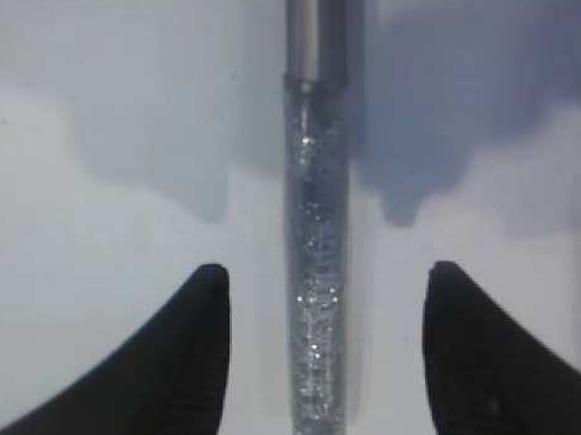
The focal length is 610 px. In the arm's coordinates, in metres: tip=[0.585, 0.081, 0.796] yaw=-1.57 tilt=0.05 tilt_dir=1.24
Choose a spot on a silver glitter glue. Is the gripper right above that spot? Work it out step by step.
Silver glitter glue: at (318, 238)
Where the gripper would land: (330, 244)
Error right in the picture ≈ -0.003 m
Error up in the picture ≈ 0.001 m
Picture right, in the arm's axes = (cos(yaw), sin(yaw)) = (cos(-1.57), sin(-1.57)) = (0.001, -1.000)
Picture up, in the arm's axes = (-sin(yaw), cos(yaw)) = (1.000, 0.001)
Move = error right * picture right + error up * picture up = -0.003 * (0.001, -1.000) + 0.001 * (1.000, 0.001) = (0.001, 0.003) m
Goal = tip + move = (0.585, 0.081) + (0.001, 0.003) = (0.586, 0.084) m
Length of the move = sqrt(0.001^2 + 0.003^2) = 0.003 m
Lined up (within 0.02 m)? 0.003 < 0.02, so yes
